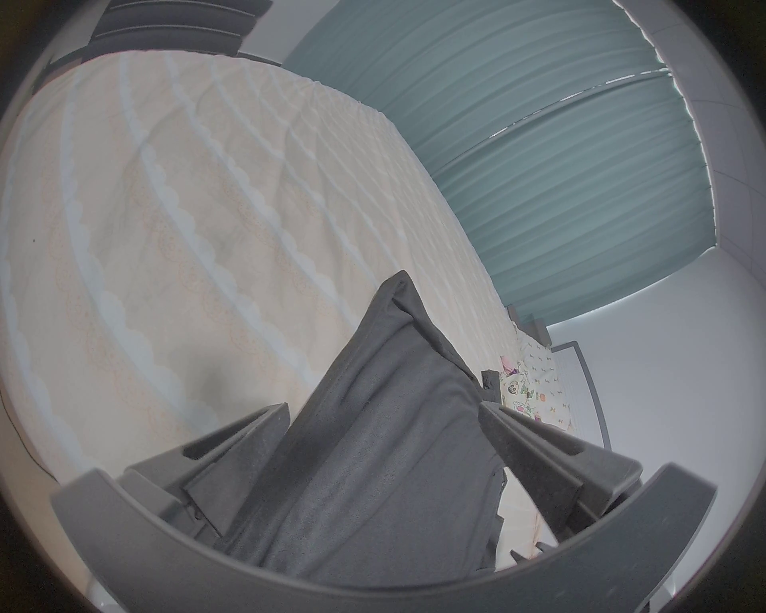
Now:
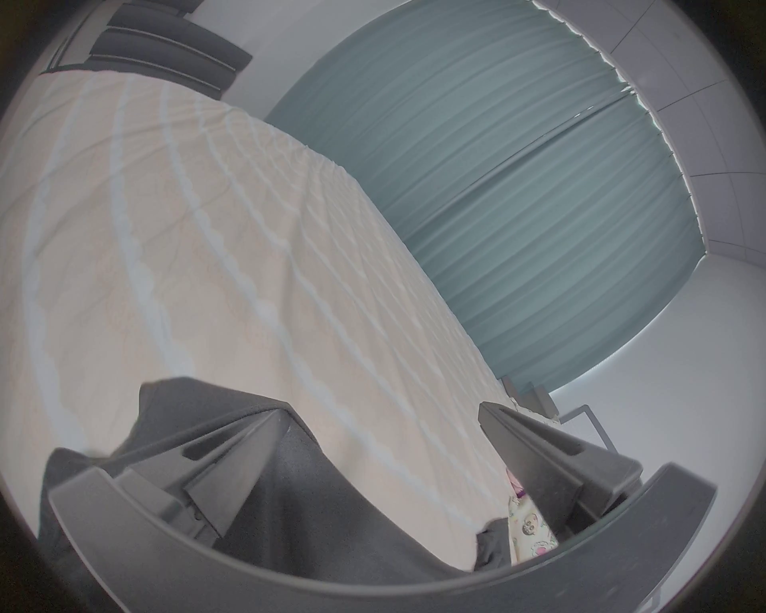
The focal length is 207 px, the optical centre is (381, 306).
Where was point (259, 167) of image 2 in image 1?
[355, 141]
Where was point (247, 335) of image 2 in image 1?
[398, 243]
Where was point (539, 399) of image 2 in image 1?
[537, 329]
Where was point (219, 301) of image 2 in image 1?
[387, 229]
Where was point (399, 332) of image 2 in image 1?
[441, 251]
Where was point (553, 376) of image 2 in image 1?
[552, 312]
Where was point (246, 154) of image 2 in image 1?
[344, 131]
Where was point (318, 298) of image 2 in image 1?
[409, 229]
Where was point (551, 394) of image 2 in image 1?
[547, 327]
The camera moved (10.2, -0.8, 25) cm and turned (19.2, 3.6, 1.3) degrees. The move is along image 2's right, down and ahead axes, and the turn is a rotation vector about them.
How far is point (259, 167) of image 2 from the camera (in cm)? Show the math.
Same point in image 1: (355, 141)
Lens distortion: too large to triangulate
Depth by eye ≈ 27.6 cm
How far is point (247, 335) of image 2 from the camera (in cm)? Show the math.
Same point in image 1: (398, 243)
Lens distortion: too large to triangulate
Depth by eye ≈ 13.3 cm
